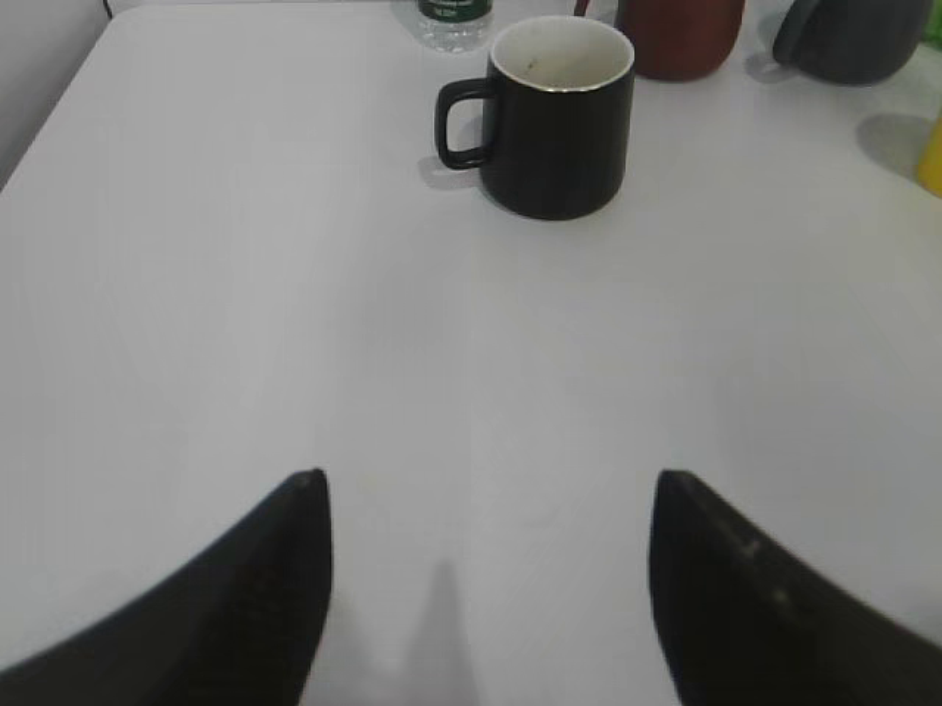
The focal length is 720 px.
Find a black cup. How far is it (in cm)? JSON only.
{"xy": [554, 91], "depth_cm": 37.6}
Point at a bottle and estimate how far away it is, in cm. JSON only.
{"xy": [452, 25], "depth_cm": 55.7}
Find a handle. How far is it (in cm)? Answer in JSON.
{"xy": [476, 88], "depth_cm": 40.2}
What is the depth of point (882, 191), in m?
0.455
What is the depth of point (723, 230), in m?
0.433
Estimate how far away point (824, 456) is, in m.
0.329
